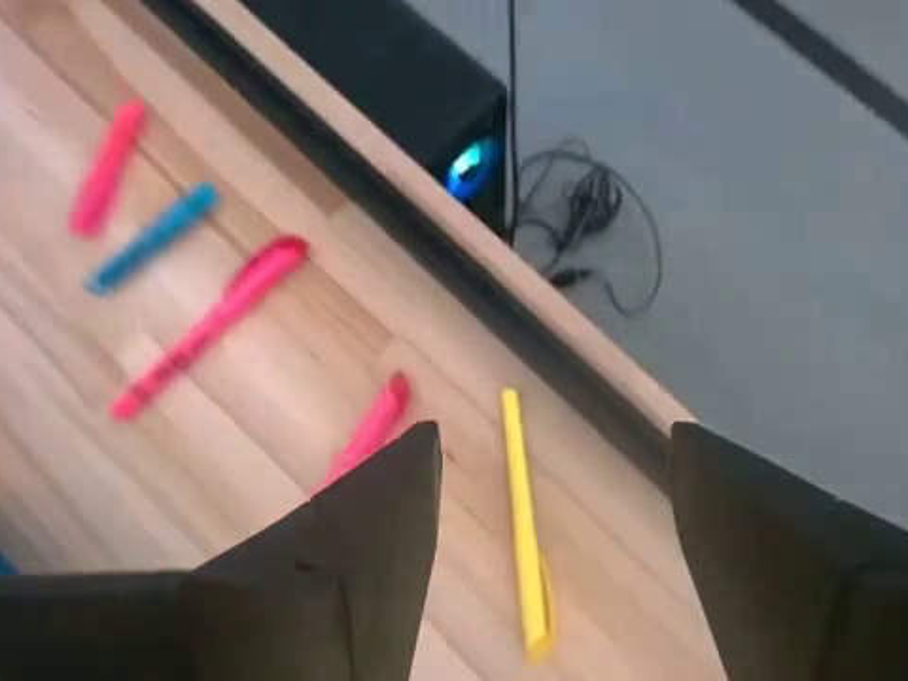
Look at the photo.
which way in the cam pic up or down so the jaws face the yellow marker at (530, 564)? down
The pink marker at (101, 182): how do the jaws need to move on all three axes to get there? 9.5 inches left, 0.8 inches up, 10.3 inches forward
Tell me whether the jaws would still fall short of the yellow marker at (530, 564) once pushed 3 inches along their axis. yep
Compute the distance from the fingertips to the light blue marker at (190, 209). approx. 12.4 inches
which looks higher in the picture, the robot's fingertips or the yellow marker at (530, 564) the robot's fingertips
